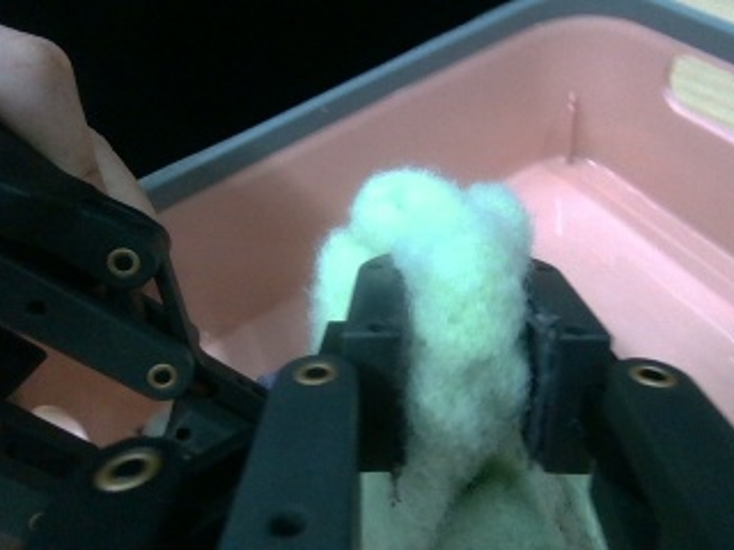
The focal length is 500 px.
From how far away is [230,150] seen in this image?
0.648ft

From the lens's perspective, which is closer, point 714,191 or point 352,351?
point 352,351

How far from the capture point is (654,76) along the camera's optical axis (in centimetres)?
19.9

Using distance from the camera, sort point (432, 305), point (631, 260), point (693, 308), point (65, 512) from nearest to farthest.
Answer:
point (65, 512), point (432, 305), point (693, 308), point (631, 260)

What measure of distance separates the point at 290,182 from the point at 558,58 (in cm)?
13.6

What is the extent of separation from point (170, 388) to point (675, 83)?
0.722ft

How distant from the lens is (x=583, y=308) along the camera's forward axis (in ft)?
0.26

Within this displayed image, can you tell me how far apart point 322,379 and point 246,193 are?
0.15m

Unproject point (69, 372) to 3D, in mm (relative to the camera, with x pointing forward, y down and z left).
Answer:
(180, 34, 102)

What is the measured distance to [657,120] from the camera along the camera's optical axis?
0.21 m

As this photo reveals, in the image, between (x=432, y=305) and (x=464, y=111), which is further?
(x=464, y=111)

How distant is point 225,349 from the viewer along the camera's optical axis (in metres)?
0.24

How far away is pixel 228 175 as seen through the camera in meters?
0.20

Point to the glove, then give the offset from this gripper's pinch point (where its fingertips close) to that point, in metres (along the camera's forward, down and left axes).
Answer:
(436,301), offset (-0.035, -0.002, 0.007)

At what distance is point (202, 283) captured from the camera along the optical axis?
227mm

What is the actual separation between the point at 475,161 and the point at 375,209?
0.549 ft

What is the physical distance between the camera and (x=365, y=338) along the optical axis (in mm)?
72

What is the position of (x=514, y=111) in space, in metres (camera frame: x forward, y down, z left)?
(0.237, -0.080, -0.072)
